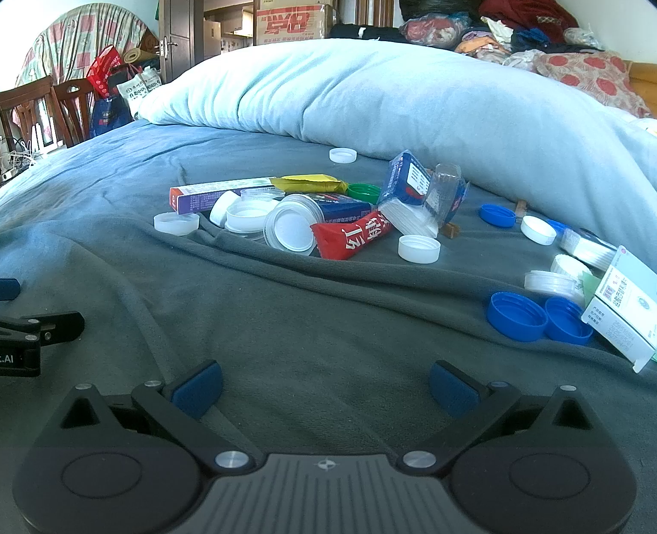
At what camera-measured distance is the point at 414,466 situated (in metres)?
0.052

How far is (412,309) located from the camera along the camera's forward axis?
180 millimetres

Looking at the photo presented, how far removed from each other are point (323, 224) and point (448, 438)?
18.0 cm

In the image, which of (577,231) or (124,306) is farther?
(577,231)

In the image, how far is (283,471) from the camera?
51 mm

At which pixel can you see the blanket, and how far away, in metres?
[280,316], 0.176 metres

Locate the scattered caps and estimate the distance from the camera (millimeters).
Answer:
(418, 249), 229 millimeters

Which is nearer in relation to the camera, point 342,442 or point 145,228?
point 342,442

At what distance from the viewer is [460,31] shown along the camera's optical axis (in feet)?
3.897

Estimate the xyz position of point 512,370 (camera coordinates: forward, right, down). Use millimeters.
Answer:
(146, 99, 54)

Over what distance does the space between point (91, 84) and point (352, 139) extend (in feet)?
7.059

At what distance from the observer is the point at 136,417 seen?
0.070 meters

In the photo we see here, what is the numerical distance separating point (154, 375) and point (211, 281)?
0.258ft

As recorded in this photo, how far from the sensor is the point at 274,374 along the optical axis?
0.142 meters

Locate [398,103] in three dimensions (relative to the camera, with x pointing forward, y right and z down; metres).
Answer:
(0.412, 0.100, -0.237)

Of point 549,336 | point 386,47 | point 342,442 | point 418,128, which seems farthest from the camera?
point 386,47

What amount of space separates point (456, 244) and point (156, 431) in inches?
10.02

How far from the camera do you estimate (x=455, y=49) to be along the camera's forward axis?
4.119 feet

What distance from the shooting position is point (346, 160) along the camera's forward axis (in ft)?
1.459
